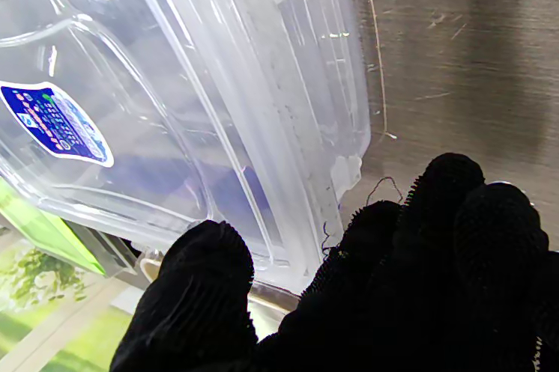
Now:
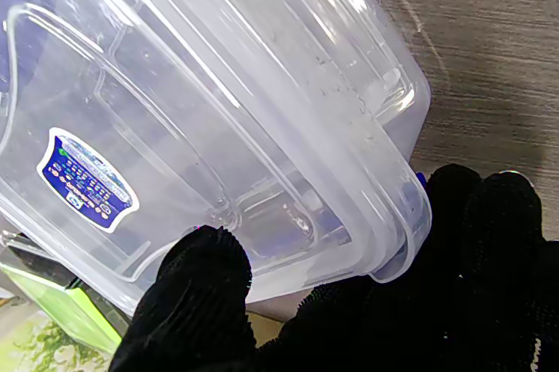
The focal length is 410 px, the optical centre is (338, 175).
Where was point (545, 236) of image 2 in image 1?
[519, 37]
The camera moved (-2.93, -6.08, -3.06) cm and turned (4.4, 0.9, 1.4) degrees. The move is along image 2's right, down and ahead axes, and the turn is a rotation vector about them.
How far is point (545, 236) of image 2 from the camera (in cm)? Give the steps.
In image 1: (519, 37)
Lens distortion: small
With the camera's turn undone = (519, 37) rotated by (-4.4, -0.9, -1.4) degrees = (504, 68)
Parallax in y = 68 - 236 = -168 px
Pixels from centre = 68 - 175 = -107 px
Depth = (focal length * move down - pixels from centre * move ahead) / parallax = (410 * (-6.08) - (-107) * (-3.06)) / (-168) = (-2492.8 - 327.42) / (-168) = -2820.22 / (-168) = 16.8 cm
